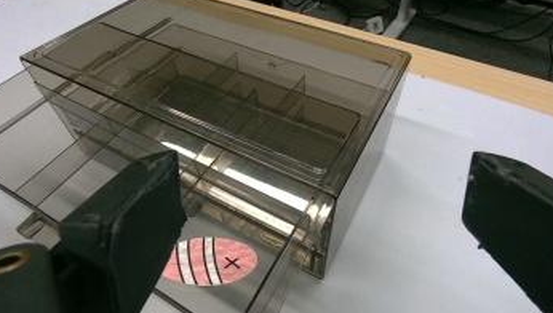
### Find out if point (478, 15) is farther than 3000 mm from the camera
No.

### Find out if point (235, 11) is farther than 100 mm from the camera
Yes.

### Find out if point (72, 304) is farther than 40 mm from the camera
Yes.

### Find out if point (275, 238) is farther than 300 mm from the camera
No.

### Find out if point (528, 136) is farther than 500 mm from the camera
No.

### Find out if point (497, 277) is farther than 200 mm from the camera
Yes.

